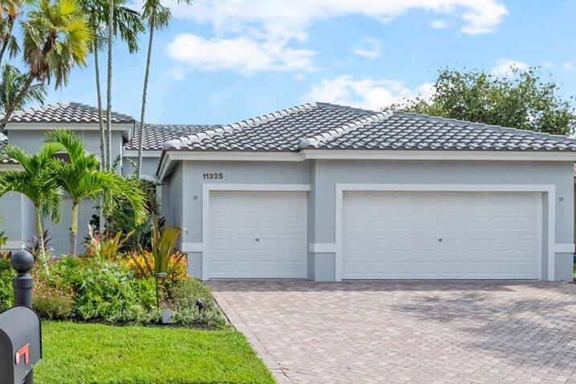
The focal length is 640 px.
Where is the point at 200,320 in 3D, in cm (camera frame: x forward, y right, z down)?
(939, -136, 193)

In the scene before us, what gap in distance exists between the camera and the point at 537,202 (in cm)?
1644

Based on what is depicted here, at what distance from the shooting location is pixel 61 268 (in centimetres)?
986

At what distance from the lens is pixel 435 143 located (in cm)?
1580

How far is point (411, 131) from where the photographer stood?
16.9m

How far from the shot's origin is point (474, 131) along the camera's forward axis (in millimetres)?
17544

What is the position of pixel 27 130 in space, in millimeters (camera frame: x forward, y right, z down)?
(20854, -9041, -2156)

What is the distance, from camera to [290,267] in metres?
15.6

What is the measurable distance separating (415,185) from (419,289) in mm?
2745

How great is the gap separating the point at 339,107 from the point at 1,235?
11920 mm

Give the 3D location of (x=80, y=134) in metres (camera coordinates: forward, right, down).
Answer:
(20.39, -6.96, -1.93)

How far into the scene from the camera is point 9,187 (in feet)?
34.3

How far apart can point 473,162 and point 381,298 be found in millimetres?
4944

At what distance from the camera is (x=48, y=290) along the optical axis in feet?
30.4

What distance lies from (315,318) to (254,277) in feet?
16.7

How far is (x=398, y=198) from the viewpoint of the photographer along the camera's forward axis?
15810 mm

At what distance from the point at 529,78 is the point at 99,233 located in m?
24.6
